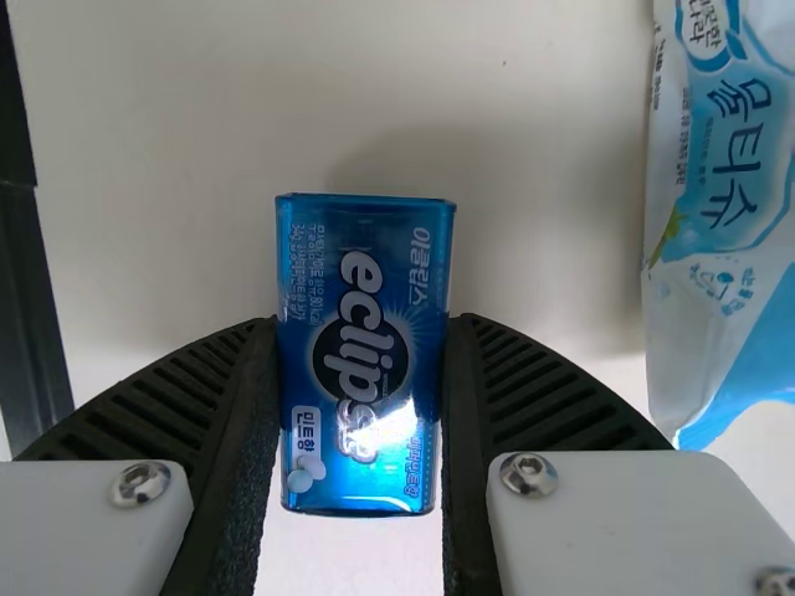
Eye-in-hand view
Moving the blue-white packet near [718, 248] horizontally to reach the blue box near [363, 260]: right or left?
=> left
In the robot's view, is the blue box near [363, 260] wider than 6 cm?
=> no
